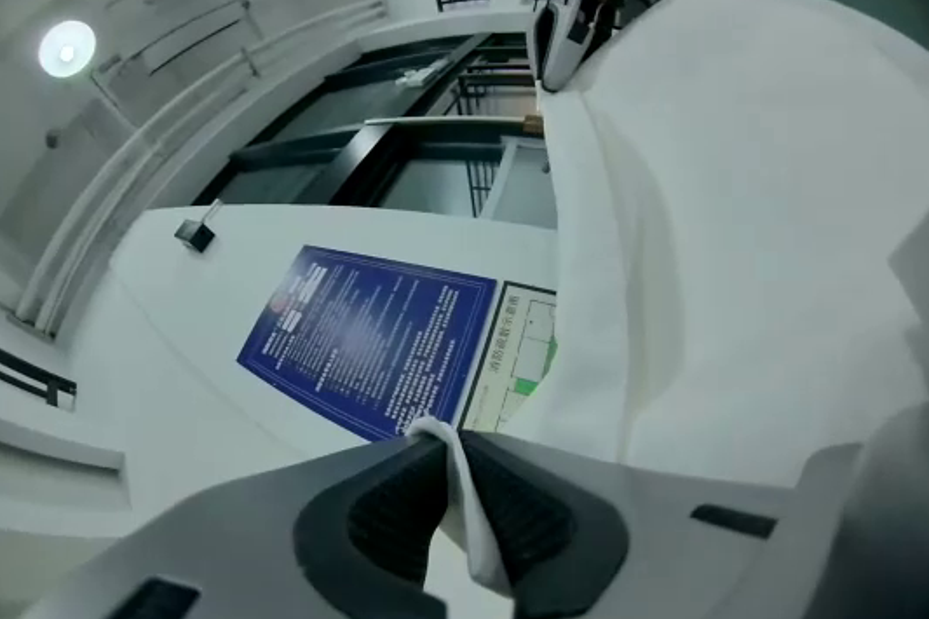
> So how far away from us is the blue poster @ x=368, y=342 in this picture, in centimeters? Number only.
42.2
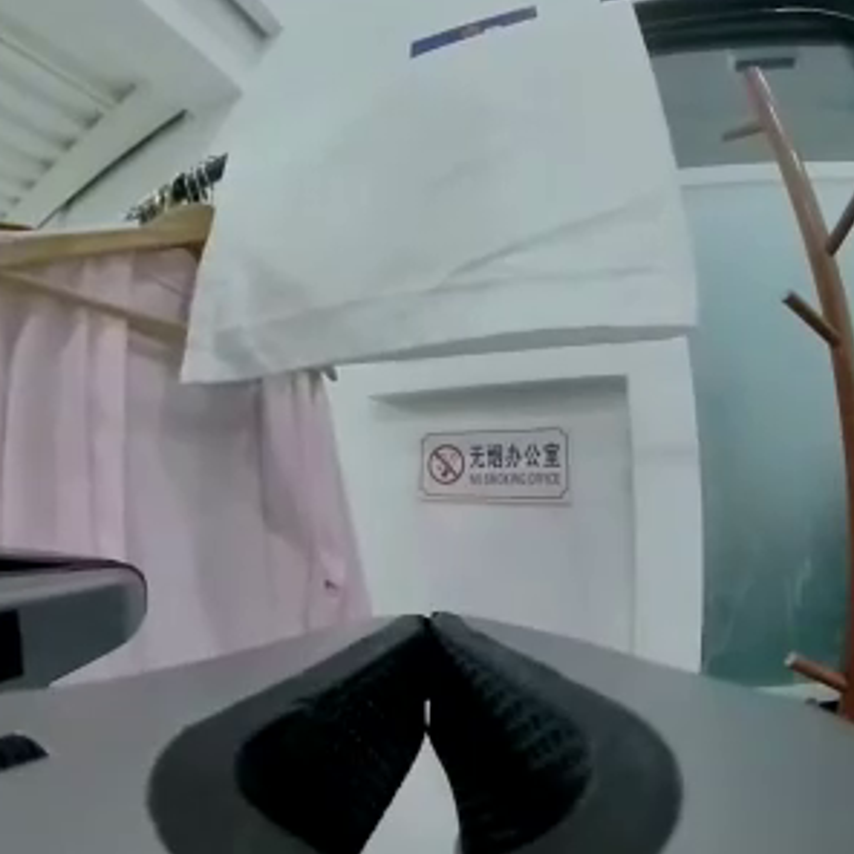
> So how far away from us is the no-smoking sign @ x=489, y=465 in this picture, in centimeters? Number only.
69.6
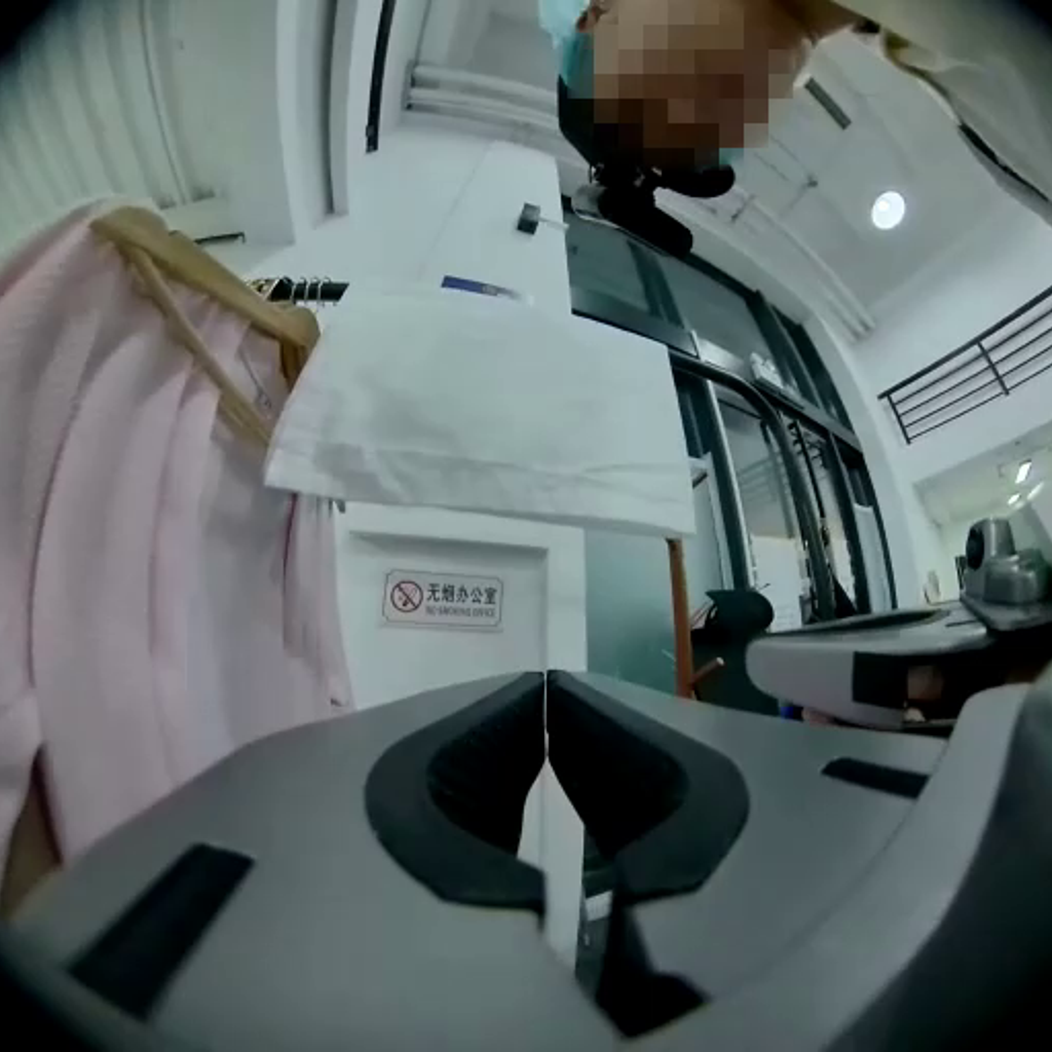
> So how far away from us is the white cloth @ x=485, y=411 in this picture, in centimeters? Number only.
27.6
